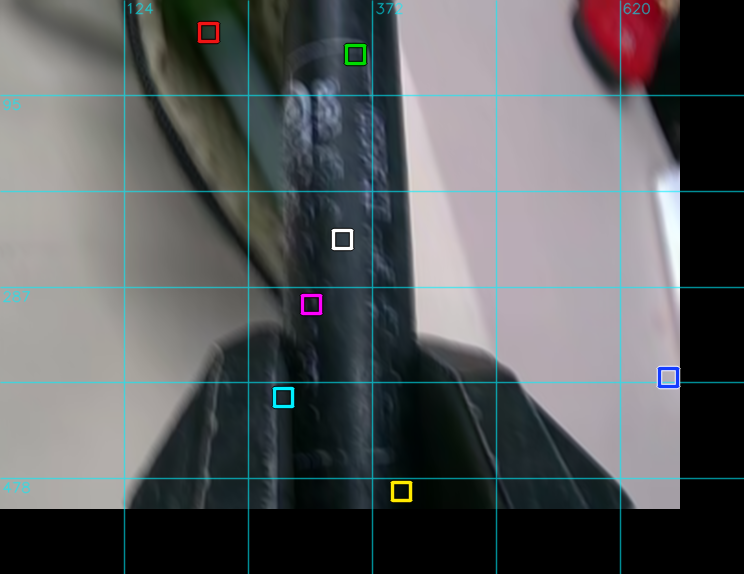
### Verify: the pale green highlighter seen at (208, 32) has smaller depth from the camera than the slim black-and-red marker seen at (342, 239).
No.

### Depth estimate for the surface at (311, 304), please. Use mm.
Roughly 94 millimetres.

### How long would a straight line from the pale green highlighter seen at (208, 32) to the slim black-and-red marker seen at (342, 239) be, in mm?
Roughly 135 millimetres.

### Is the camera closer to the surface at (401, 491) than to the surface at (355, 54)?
Yes.

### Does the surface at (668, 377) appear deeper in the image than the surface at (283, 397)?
Yes.

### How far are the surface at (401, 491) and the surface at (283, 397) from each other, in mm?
Roughly 18 millimetres.

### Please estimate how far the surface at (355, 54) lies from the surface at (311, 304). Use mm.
Roughly 40 millimetres.

